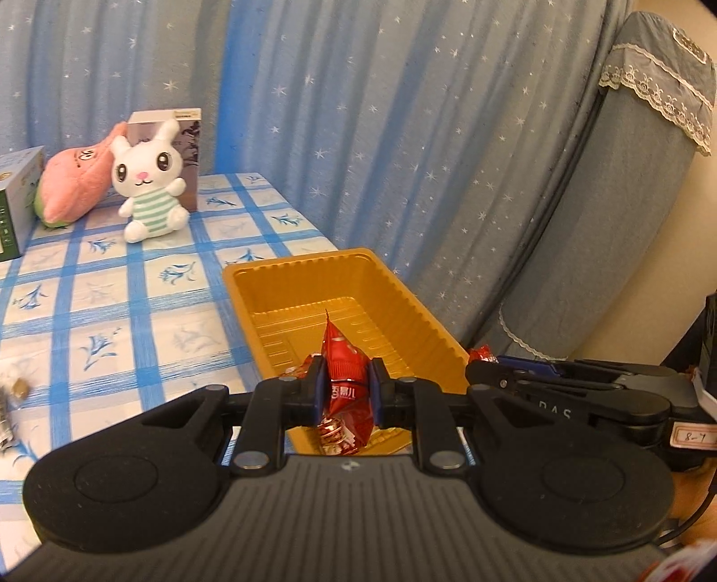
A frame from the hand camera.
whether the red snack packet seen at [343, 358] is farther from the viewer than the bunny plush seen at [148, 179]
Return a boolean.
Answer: False
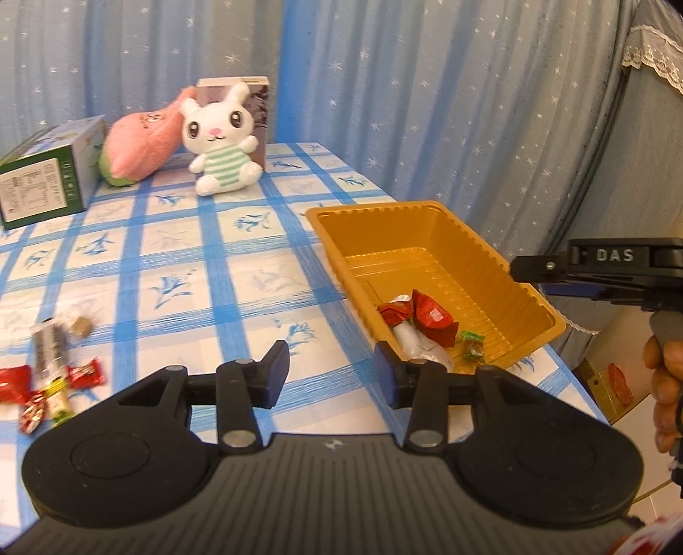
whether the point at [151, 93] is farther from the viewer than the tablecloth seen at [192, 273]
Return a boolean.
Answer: True
